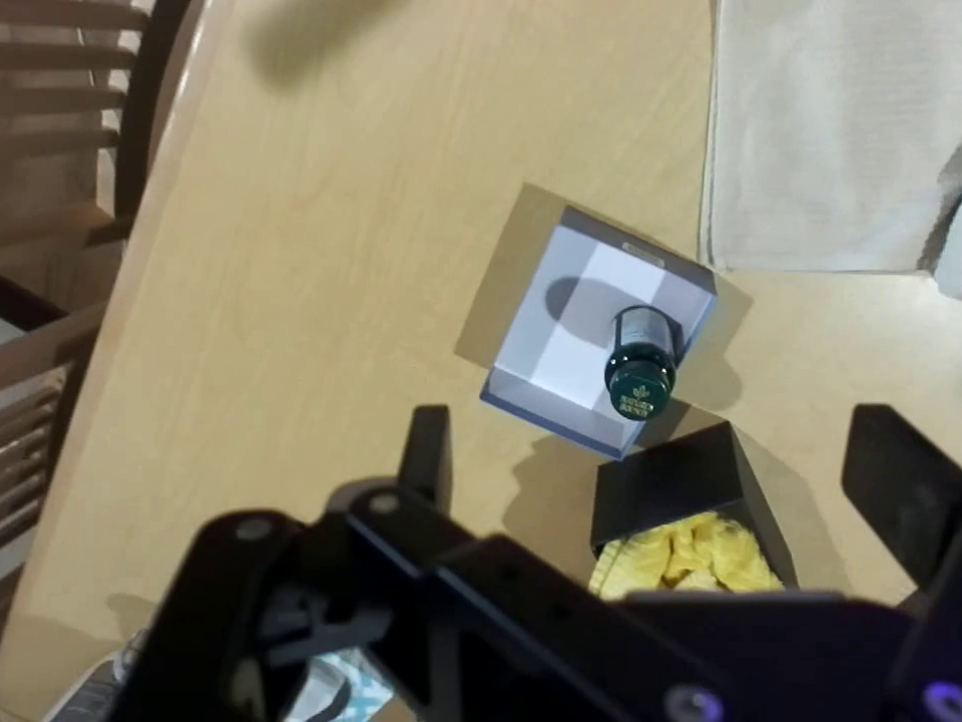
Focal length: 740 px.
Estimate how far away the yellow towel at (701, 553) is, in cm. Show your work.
Actual size ≈ 11.8 cm
Edge pixels: (599, 559), (760, 550)
Size in pixels = √((760 - 599)² + (559 - 550)²) = 161 px
Distance from the camera = focal length · actual size / size in pixels = 740 · 11.8 / 161 = 54.2 cm
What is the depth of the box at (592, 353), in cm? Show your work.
Actual size ≈ 16.7 cm
Edge pixels: (556, 434), (644, 240)
Size in pixels = √((644 - 556)² + (434 - 240)²) = 213 px
Distance from the camera = focal length · actual size / size in pixels = 740 · 16.7 / 213 = 58.0 cm
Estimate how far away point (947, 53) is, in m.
0.47
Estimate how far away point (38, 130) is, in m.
0.74
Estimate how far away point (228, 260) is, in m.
0.62
